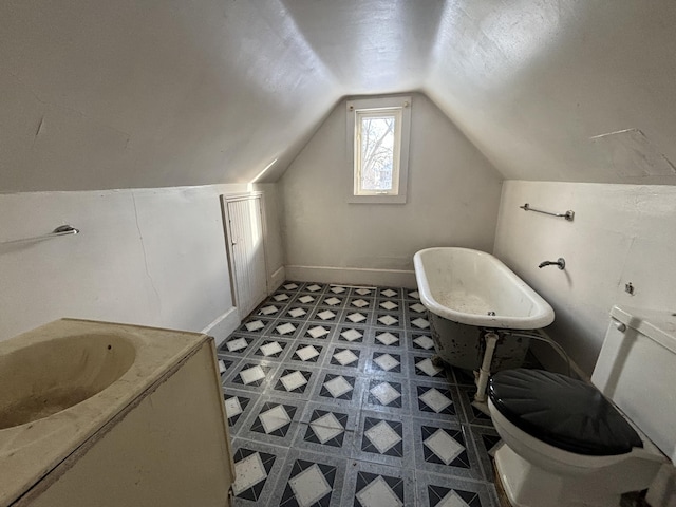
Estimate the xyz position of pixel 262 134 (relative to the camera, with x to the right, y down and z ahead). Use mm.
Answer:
(-537, -845, 1995)

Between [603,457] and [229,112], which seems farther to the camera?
[229,112]

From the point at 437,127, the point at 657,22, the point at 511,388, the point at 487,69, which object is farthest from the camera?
the point at 437,127

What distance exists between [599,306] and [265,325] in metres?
2.28

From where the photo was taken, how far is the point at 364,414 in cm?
156

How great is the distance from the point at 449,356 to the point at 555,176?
133 centimetres

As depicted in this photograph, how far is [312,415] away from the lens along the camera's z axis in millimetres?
1556

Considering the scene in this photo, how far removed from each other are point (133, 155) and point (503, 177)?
2964 mm

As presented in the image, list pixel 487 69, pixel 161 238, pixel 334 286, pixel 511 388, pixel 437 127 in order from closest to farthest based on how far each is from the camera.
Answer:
pixel 511 388 < pixel 487 69 < pixel 161 238 < pixel 437 127 < pixel 334 286

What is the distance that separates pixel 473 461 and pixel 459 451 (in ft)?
0.21

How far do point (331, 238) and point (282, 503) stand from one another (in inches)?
96.6

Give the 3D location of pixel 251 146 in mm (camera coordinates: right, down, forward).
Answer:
(-627, -780, 2041)

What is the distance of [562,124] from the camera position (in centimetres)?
129

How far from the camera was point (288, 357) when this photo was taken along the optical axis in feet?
6.78

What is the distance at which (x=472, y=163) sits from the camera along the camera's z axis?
278 centimetres

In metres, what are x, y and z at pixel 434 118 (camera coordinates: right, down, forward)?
(0.95, -1.32, 2.75)

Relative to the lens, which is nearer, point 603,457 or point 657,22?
point 657,22

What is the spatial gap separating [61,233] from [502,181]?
3.25 m

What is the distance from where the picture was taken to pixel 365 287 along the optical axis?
3.29 meters

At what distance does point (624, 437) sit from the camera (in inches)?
33.9

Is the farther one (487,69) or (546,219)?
(546,219)

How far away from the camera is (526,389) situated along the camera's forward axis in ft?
3.47

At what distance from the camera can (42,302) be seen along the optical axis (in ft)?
3.61
